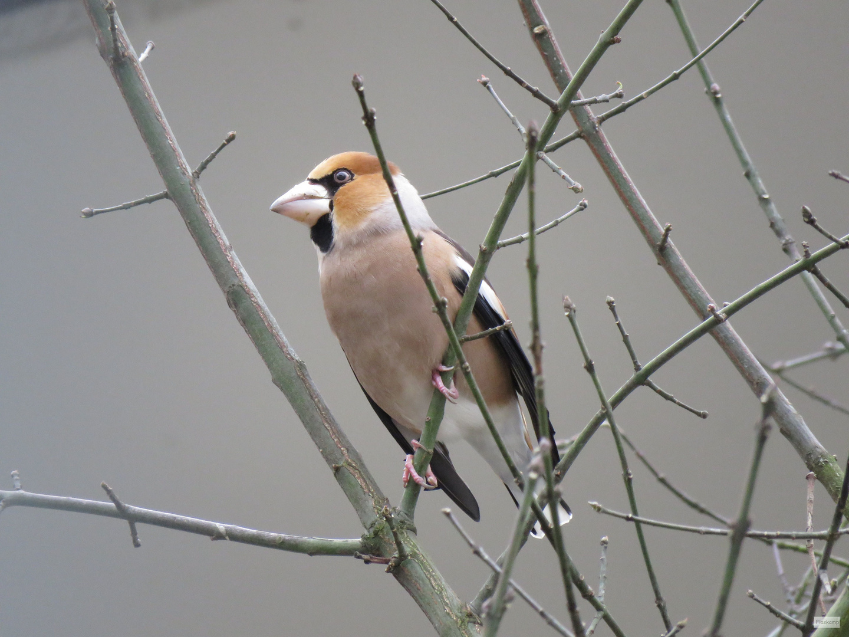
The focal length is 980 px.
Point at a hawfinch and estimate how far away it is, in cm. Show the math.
Pixel: (408, 320)
Endpoints: (322, 162), (563, 521)
Span in pixels = sqrt((563 - 322)^2 + (521 - 162)^2) = 432 px
Actual span: about 15.5 cm
Depth = focal length * actual span / span in pixels = 980 * 15.5 / 432 = 35.2 cm
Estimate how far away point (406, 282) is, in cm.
33.3
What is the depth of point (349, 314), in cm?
34.2
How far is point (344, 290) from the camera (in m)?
0.344
